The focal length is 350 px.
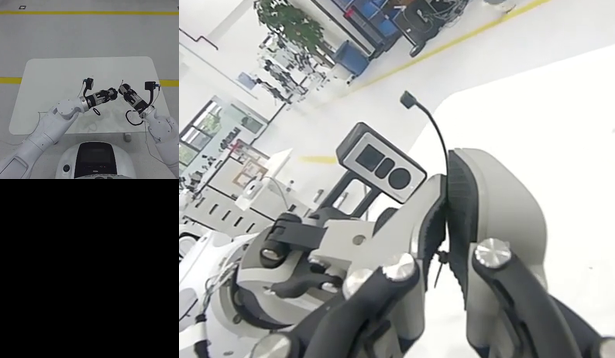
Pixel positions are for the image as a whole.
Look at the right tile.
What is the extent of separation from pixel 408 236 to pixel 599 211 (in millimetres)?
335

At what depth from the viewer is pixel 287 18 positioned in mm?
5172

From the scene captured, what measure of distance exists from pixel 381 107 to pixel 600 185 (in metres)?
3.554

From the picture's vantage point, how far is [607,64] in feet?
1.561

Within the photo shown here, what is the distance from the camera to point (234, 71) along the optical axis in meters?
6.197

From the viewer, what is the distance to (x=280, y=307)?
0.211m

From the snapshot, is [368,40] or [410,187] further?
[368,40]

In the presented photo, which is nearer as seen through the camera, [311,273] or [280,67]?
[311,273]

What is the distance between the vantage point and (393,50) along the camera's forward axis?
4864mm

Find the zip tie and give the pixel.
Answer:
[409, 101]

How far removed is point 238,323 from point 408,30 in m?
4.187

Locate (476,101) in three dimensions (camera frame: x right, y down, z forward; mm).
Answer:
(178, -173, 740)

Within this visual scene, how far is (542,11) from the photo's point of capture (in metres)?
2.295

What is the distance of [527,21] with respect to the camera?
2.377 metres

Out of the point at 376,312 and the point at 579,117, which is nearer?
the point at 376,312

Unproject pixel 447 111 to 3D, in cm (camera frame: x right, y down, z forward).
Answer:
(12.7, -16.6, 82.2)

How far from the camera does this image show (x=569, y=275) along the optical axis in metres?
0.337

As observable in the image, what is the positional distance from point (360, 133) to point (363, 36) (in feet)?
17.336
